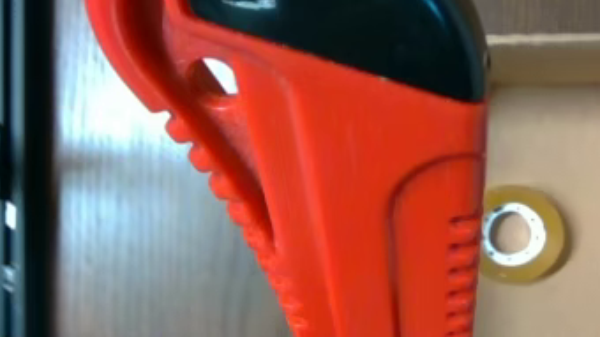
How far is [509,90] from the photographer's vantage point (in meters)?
0.321

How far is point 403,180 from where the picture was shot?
2.42 inches

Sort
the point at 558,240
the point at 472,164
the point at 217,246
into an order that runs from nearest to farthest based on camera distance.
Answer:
1. the point at 472,164
2. the point at 558,240
3. the point at 217,246

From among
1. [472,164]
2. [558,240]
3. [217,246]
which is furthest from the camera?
[217,246]

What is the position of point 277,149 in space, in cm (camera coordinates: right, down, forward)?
(-0.2, -0.2, 6.3)

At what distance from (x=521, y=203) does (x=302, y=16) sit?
289 millimetres

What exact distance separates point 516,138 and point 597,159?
1.90 inches

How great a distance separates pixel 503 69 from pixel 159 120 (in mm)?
207

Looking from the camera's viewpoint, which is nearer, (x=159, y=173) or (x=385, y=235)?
(x=385, y=235)

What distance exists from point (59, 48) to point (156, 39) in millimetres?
348

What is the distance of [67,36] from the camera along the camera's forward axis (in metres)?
0.381

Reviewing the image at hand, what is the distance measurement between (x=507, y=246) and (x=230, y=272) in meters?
0.168

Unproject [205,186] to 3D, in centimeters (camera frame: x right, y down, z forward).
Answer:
(-5.6, 1.1, 36.1)

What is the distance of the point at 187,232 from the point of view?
1.191 ft

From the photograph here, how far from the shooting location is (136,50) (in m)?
0.066

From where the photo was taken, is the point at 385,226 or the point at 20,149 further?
the point at 20,149

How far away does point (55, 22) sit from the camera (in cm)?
38.3

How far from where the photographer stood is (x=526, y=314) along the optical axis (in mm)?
317

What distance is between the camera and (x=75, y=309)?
37.9 centimetres

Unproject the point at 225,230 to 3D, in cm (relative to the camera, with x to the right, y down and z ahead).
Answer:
(-4.4, 3.8, 35.7)

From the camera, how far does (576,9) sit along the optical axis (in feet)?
1.032

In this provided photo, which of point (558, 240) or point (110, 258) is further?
point (110, 258)

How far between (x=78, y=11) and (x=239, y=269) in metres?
0.188
